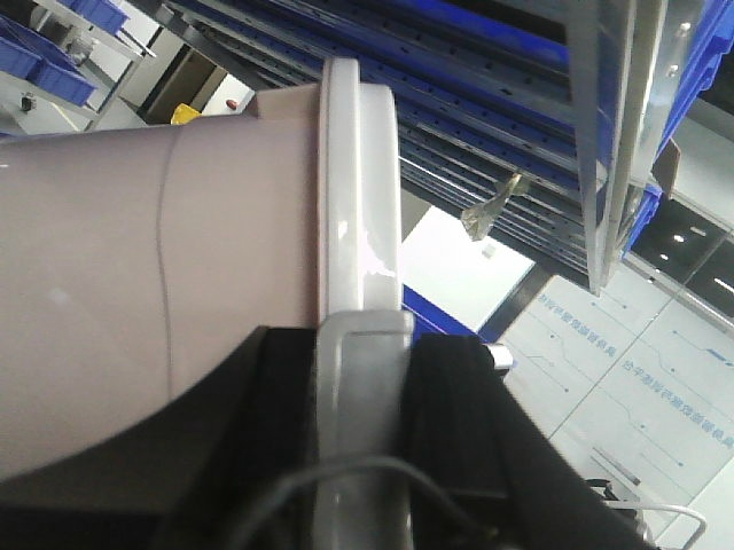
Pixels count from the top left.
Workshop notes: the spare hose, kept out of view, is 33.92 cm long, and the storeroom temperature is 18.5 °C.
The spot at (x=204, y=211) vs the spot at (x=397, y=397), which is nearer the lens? spot at (x=397, y=397)
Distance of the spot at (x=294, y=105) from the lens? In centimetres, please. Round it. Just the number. 14
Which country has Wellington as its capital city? New Zealand
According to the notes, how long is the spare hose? 33.92 cm
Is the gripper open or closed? It can't be told for certain from this view, as the gripper's parts are blurry and partly hidden.
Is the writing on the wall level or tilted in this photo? Tilted
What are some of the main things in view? Blue bins, metal shelving, a large pale object, gripper parts, a wall with printed writing
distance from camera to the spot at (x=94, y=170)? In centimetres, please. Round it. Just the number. 14
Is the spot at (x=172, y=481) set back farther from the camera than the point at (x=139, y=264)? Nope
